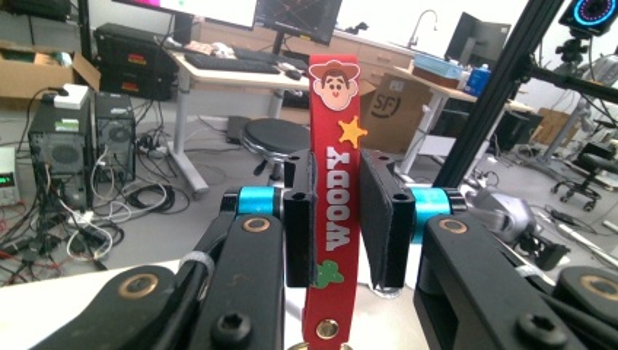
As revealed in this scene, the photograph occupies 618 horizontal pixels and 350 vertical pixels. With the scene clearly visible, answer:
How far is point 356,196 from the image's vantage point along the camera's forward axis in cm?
10.9

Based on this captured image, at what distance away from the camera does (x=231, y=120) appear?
7.984 ft

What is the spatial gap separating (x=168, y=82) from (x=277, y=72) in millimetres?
1336

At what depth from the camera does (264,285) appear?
55 mm

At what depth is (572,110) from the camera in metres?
3.646

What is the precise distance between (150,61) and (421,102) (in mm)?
2140

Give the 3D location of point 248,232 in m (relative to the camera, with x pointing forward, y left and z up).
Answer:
(0.070, 0.013, -0.013)

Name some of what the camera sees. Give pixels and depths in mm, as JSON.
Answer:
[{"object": "red keychain strap", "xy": [331, 197], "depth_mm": 108}]

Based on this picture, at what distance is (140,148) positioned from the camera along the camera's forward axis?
5.846 feet

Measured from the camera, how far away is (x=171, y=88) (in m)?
2.490

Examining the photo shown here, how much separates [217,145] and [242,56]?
74.7cm

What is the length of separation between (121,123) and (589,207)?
370.3 cm

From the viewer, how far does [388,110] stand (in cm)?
260.9

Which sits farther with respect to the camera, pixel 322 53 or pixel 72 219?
pixel 322 53

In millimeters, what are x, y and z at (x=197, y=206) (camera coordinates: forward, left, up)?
(1542, 544, -152)

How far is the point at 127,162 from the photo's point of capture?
150.0 cm

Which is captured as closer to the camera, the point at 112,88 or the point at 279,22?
the point at 279,22

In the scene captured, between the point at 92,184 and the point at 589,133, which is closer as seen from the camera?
the point at 92,184
